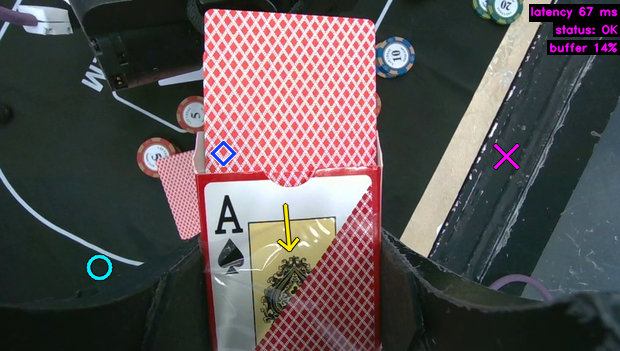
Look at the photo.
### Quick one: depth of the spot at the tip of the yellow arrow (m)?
0.110

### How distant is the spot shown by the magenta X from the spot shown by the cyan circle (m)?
0.456

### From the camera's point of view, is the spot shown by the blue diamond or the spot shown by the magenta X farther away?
spot shown by the magenta X

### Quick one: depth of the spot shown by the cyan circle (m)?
0.330

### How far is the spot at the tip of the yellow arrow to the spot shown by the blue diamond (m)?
0.041

